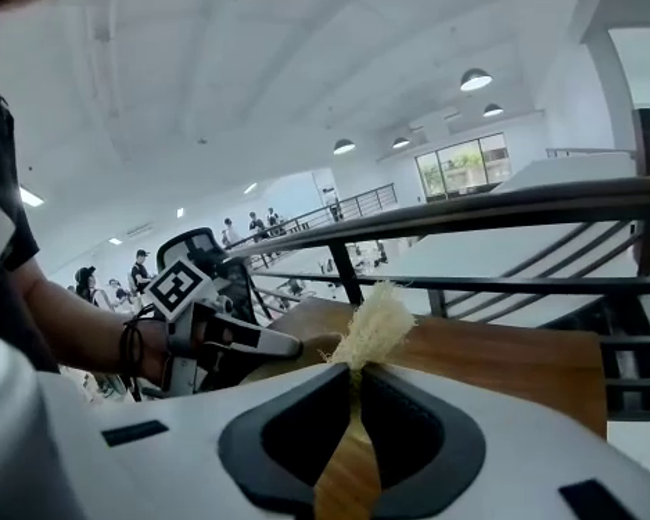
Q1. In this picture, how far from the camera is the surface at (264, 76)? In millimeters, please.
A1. 2994 mm

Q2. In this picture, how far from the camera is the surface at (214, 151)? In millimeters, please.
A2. 4109 mm

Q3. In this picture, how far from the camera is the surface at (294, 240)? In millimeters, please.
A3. 1016 mm

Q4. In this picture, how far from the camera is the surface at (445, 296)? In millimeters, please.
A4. 2189 mm

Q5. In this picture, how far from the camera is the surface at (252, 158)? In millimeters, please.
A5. 4676 mm

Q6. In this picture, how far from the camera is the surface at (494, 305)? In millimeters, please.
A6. 1709 mm

